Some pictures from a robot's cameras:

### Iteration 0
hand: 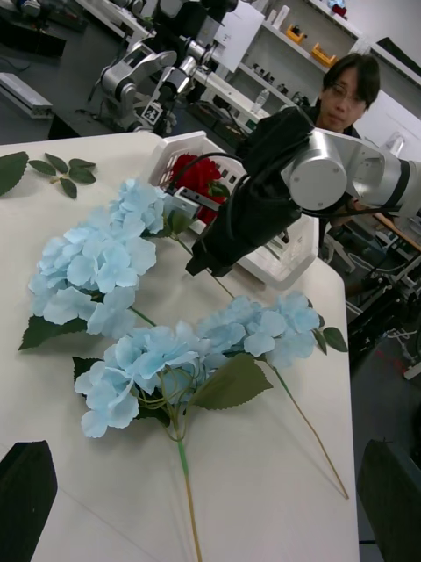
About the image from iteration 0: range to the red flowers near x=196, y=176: 27 in.
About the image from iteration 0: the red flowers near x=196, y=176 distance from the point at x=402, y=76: 202 in.

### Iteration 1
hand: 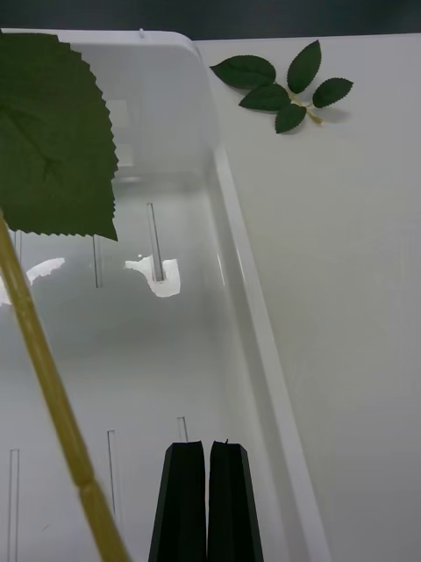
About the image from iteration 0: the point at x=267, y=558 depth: 13 in.

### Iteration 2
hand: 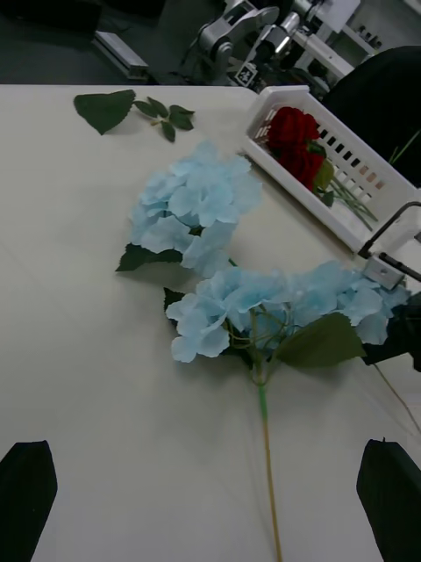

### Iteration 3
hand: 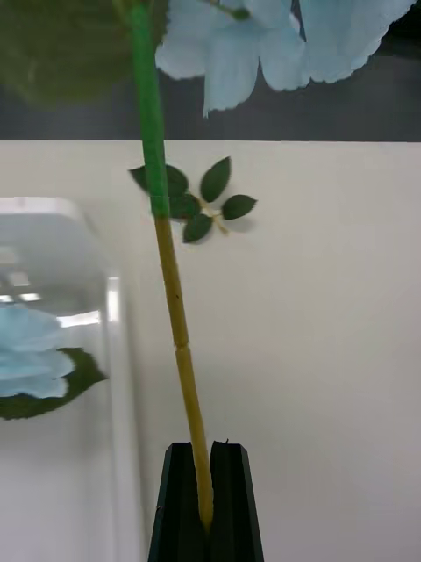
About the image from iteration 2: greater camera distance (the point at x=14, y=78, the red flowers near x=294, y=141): The point at x=14, y=78.
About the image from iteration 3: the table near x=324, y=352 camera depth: 15 in.
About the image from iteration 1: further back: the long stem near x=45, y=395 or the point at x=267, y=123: The point at x=267, y=123.
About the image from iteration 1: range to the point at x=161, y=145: 11 in.
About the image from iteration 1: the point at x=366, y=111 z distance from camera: 16 in.
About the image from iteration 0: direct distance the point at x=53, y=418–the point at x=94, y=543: 4 in.
